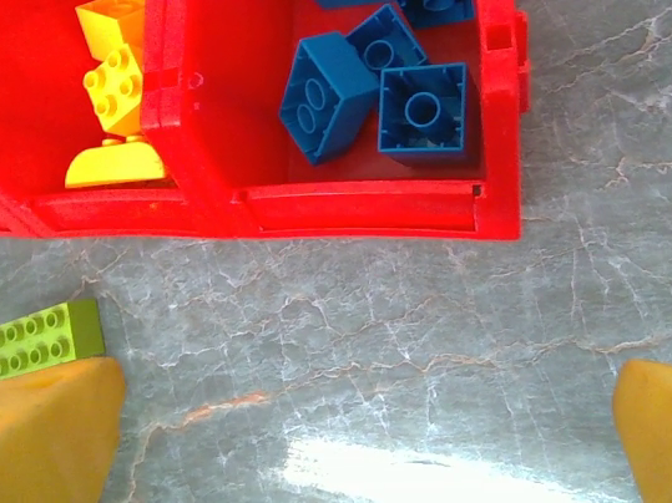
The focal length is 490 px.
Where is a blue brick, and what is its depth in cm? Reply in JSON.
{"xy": [423, 122], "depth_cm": 18.6}
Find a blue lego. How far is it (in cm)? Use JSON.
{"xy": [332, 91], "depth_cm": 19.5}
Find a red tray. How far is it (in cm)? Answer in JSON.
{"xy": [227, 14], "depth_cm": 19.4}
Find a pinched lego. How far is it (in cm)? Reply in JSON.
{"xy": [60, 334], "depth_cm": 26.3}
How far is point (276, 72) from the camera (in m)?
0.229
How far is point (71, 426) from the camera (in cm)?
7.8
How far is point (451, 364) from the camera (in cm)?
20.9
